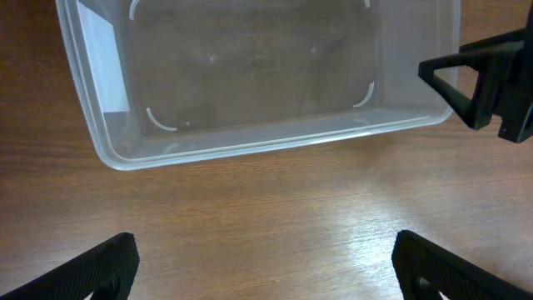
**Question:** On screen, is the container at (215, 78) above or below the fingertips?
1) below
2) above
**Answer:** 2

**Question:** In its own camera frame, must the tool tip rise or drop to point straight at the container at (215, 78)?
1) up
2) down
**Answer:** 1

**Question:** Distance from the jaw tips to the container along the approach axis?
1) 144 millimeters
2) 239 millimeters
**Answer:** 2

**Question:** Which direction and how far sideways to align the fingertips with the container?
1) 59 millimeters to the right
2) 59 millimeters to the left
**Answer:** 2

